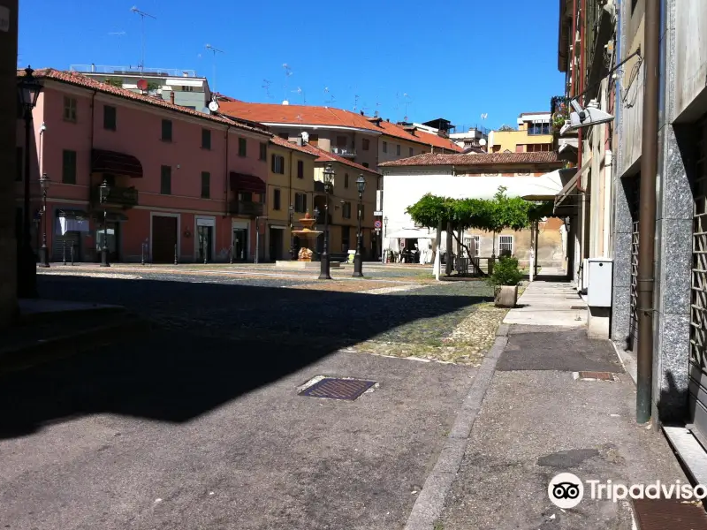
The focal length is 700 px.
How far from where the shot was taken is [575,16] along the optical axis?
24535 mm

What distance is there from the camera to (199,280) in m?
21.2

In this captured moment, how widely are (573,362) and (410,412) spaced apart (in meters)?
2.62

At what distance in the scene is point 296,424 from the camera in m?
5.15

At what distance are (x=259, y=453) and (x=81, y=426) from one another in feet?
4.57

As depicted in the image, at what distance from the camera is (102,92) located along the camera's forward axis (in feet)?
127

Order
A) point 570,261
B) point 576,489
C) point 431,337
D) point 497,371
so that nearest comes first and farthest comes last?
1. point 576,489
2. point 497,371
3. point 431,337
4. point 570,261

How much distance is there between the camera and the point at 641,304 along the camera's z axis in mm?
5001

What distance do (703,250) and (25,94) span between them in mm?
11597

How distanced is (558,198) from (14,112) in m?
14.8

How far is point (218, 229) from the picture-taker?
48.4 meters

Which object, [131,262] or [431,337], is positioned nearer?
[431,337]

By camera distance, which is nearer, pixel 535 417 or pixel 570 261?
pixel 535 417

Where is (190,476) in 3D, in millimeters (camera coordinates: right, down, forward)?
(-930, 1208, 3975)

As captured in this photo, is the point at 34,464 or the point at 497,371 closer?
the point at 34,464

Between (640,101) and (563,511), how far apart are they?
411 cm

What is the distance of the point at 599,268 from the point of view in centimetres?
861

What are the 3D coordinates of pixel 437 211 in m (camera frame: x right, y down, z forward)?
(3.24, -2.05, 26.79)

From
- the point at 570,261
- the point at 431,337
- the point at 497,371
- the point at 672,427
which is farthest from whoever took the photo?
the point at 570,261

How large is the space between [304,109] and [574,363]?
7199 cm

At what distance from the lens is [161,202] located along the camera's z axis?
43768mm

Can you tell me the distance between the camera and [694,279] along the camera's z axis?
4.74 metres

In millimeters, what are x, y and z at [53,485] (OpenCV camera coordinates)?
(-1633, 1200, 3787)
